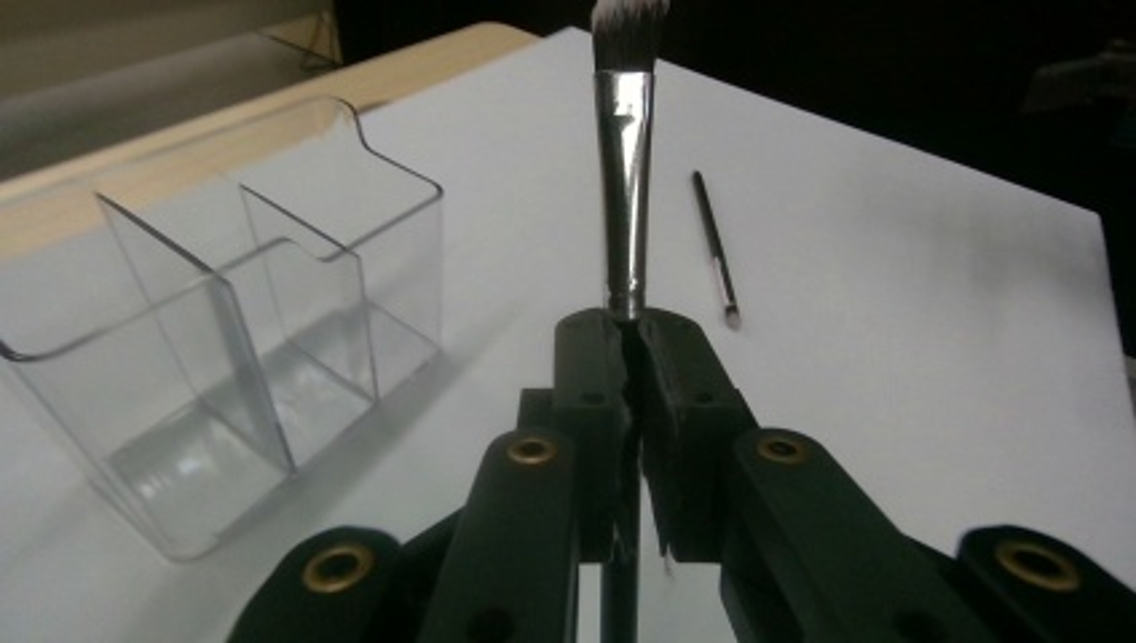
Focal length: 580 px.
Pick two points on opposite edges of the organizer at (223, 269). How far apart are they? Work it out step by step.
Real span ≈ 13.2 cm
Opposite edges: (49, 424), (372, 150)
Span in the image = √((372 − 49)² + (424 − 150)²) = 424 px
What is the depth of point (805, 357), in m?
0.302
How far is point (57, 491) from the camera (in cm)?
19.7
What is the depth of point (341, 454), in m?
0.224
